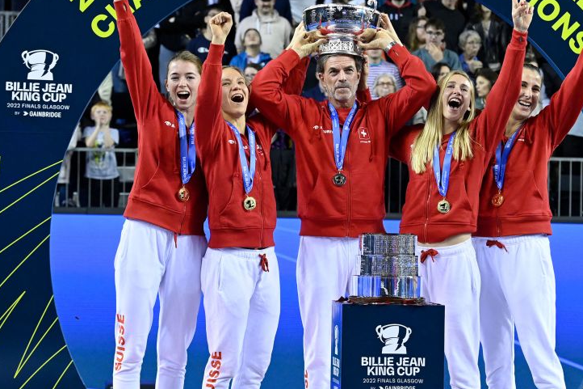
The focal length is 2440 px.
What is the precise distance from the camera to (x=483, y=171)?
40.5 ft

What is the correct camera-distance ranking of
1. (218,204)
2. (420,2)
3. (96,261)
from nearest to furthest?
1. (218,204)
2. (96,261)
3. (420,2)

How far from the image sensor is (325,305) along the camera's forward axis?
1206 centimetres

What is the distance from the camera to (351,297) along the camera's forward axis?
421 inches

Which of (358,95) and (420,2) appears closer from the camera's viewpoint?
(358,95)

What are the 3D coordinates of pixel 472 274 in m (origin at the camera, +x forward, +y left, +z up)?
(12.04, -0.90, -0.40)

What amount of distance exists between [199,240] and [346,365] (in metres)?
2.44

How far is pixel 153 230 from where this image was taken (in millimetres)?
12039

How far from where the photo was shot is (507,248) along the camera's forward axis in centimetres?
1230

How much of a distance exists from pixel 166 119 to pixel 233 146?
16.2 inches

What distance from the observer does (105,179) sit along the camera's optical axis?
18.3 m

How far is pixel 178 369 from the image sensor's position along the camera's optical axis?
1220cm

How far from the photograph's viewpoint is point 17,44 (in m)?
13.5

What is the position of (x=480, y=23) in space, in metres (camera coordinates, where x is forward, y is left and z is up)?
(20.48, -1.59, 1.44)

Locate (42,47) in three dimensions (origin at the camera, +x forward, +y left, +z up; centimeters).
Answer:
(1348, 137, 81)

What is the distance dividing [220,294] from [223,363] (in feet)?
1.10

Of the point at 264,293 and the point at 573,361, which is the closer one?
the point at 264,293

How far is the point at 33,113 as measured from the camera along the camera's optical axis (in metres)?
13.5

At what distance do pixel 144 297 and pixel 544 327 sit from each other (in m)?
1.99

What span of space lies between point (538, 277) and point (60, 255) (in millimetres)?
6097

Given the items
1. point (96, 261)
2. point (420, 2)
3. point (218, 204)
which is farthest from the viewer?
point (420, 2)

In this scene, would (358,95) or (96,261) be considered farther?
(96,261)

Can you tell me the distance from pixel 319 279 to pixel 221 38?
1.41 meters
